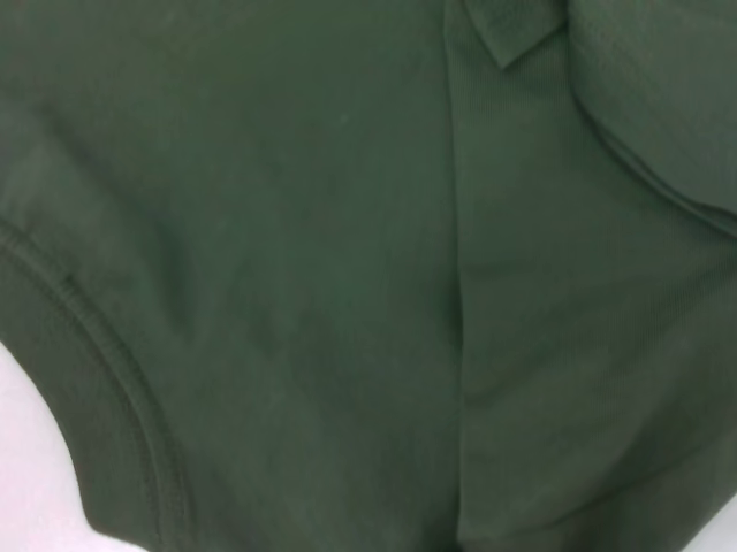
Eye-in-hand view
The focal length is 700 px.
Q: depth from camera for the point at 298,194
Roughly is fine.
A: 22 cm
Q: What's the as-the-crow-flies distance from the point at 660,171 to the point at 484,252? Roughly is fine.
A: 6 cm
Q: Distance of the point at 660,171 from the lens? Roughly is fine.
A: 22 cm
